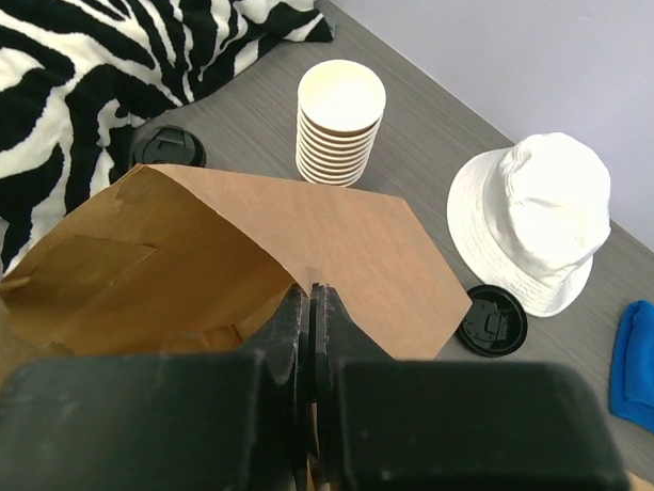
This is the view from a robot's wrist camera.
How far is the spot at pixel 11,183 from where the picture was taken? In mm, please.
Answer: 478
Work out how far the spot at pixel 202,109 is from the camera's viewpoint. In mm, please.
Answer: 653
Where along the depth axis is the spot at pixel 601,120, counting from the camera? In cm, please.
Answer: 55.6
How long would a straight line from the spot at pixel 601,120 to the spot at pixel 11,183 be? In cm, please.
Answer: 74.5
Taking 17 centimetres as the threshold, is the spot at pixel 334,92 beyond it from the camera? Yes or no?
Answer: Yes.
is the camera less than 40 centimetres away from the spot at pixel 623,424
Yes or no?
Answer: No.
